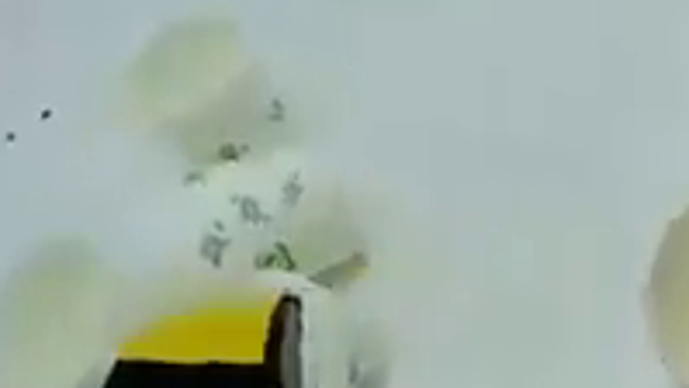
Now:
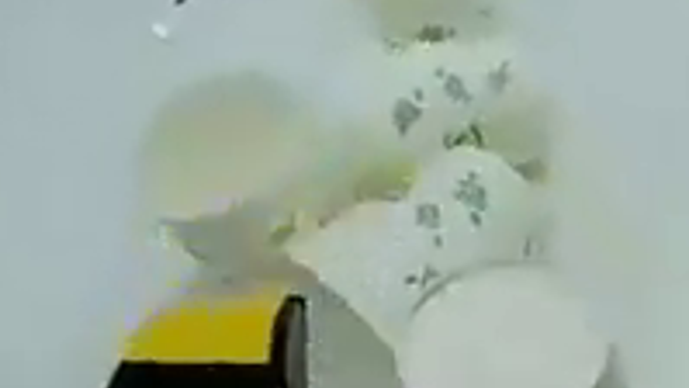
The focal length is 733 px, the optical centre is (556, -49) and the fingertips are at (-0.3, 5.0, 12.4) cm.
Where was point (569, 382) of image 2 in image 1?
out of view
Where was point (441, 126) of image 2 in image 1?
[250, 250]
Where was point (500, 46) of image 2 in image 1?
[290, 154]
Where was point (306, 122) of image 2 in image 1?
[120, 282]
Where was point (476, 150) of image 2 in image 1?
[284, 272]
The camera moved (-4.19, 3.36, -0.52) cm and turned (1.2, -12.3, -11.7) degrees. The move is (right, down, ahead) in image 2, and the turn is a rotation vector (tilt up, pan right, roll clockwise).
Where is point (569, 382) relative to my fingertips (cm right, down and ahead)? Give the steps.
Match in image 1: out of view, so can't triangulate
Depth ≈ 14.9 cm
Right of the camera ≈ 0.3 cm
Down from the camera ≈ 10.0 cm
From the fingertips = (right, down, depth) - fingertips = (0.3, 10.0, 14.9) - (-0.3, 5.0, 12.4) = (0.6, 5.0, 2.5) cm
Is that point where the fingertips would close? no
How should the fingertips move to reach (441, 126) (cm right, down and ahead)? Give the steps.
Match in image 1: (250, 250)
Lens distortion: too large to triangulate
Depth ≈ 27.7 cm
Right of the camera ≈ -4.5 cm
Down from the camera ≈ 6.8 cm
From the fingertips = (right, down, depth) - fingertips = (-4.5, 6.8, 27.7) - (-0.3, 5.0, 12.4) = (-4.2, 1.8, 15.3) cm
Is that point where the fingertips would close? no
